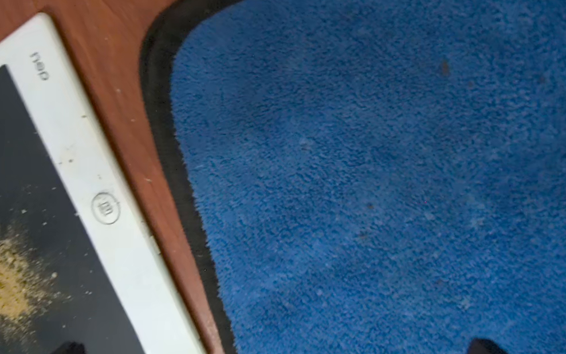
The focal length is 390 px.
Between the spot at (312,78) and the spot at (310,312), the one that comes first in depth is the spot at (312,78).
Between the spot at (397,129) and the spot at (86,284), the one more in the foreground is the spot at (397,129).
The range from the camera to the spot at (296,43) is 13.3 cm.
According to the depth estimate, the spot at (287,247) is 15.4 cm from the camera.
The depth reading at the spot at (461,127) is 12.8 cm.
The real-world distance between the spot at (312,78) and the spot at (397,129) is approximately 3.4 cm.
